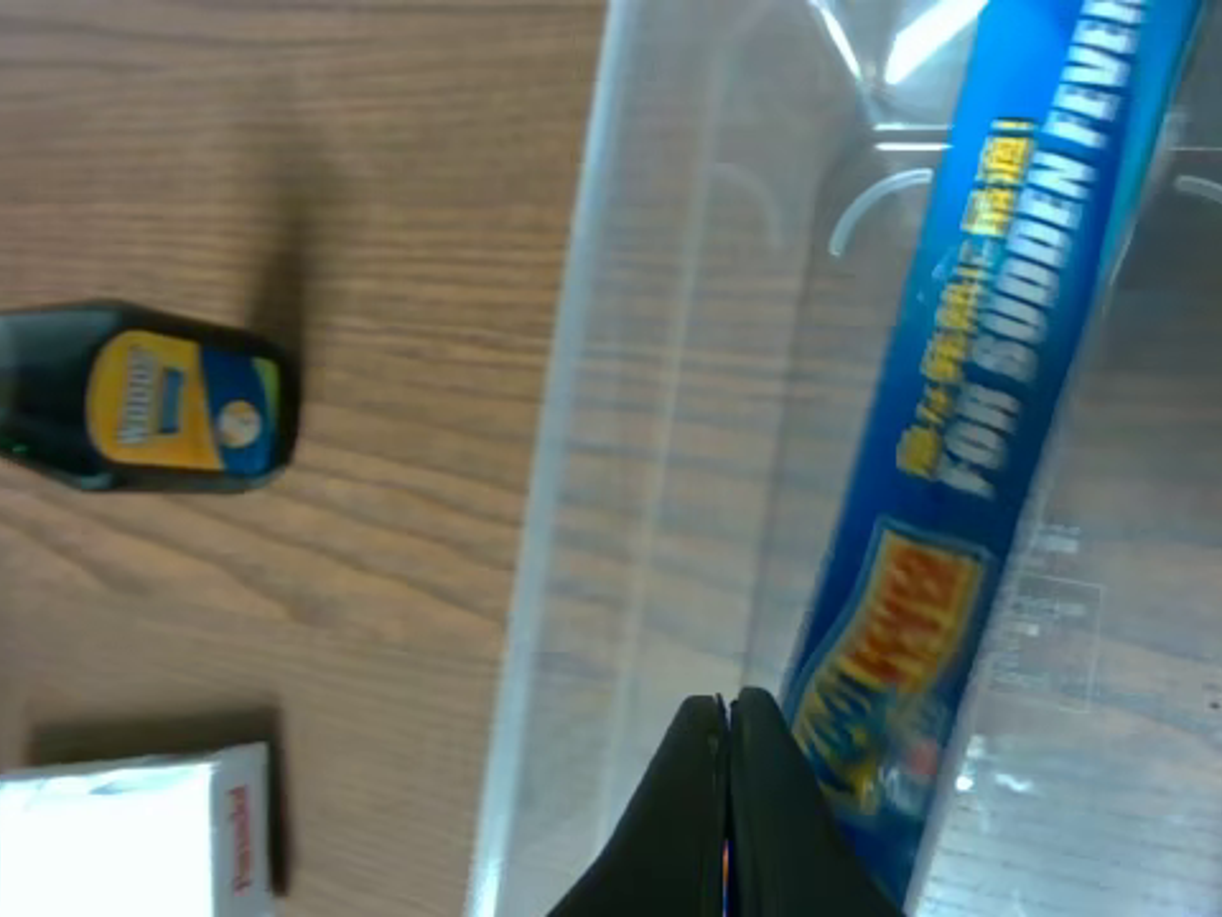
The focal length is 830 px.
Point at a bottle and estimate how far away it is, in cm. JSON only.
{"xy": [126, 396], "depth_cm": 21.4}
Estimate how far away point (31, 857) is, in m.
0.249
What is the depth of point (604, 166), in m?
0.237
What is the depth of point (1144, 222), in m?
0.190
